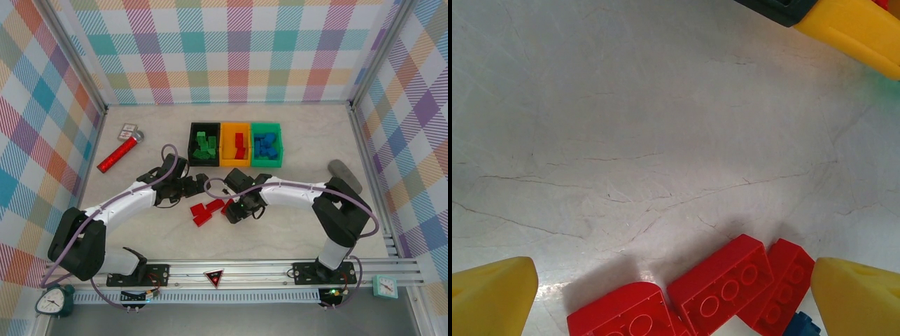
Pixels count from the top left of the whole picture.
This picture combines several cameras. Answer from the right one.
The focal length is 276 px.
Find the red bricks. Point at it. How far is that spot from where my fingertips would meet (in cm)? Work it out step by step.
Where the fingertips would meet: pixel (674, 272), depth ≈ 9.3 cm
Red bricks: pixel (728, 283), depth ≈ 16.8 cm
Ahead = object depth - fingertip depth = 16.8 - 9.3 = 7.5 cm
Right of the fingertips ≈ 3.4 cm
Down from the fingertips ≈ 3.5 cm
Total distance = √(ahead² + right² + down²) = √(7.5² + 3.4² + 3.5²) = 8.9 cm
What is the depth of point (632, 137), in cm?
15.1
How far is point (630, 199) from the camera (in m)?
0.154
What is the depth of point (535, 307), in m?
0.138
